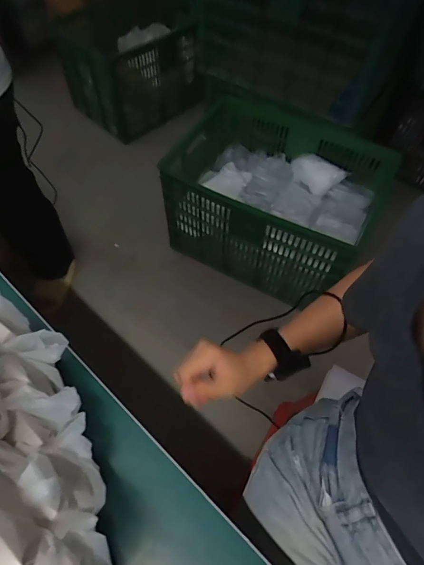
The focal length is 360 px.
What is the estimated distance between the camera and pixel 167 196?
1207 mm

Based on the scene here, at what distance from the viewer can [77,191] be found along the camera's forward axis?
5.446ft

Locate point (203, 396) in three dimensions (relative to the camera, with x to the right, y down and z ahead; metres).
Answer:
(-0.009, 0.126, 0.400)

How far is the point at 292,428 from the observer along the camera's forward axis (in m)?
0.542

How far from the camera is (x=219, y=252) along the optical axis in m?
1.275

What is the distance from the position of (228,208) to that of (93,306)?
59.7 cm

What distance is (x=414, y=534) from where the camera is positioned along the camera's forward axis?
0.261 metres

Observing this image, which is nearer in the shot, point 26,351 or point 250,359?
point 26,351

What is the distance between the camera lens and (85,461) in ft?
1.133

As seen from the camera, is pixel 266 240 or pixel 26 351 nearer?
pixel 26 351

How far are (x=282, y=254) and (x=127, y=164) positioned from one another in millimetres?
913

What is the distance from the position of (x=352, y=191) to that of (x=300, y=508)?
102.2cm

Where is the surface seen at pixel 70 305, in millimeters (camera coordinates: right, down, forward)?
(-497, 79, 1267)

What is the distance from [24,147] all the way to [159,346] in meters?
0.729

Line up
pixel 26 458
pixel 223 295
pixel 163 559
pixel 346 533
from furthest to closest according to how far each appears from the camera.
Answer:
pixel 223 295, pixel 346 533, pixel 163 559, pixel 26 458

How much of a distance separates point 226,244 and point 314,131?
1.542 ft

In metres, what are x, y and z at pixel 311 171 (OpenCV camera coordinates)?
(0.332, -0.370, 1.207)

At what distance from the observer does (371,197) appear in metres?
1.224

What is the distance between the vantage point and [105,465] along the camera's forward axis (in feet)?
1.250

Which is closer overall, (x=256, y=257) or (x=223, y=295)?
(x=256, y=257)

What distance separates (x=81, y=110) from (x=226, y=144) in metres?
0.848

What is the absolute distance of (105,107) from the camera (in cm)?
169.0

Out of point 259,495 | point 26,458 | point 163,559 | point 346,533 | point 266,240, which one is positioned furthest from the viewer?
point 266,240
